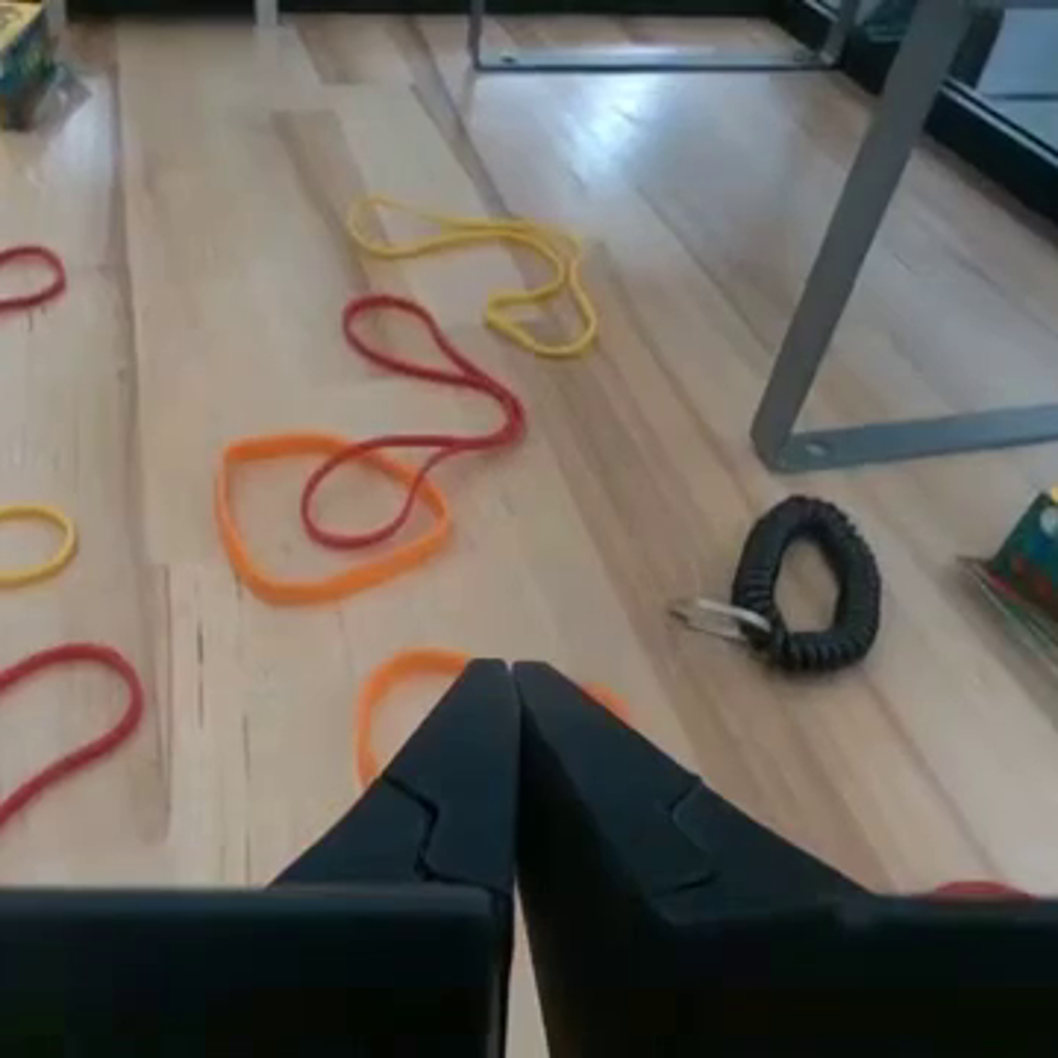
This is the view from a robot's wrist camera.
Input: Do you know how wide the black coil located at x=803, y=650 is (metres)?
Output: 0.037 metres
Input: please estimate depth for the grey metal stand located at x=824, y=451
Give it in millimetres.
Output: 285 millimetres
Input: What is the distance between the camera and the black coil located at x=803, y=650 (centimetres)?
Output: 21.8 centimetres
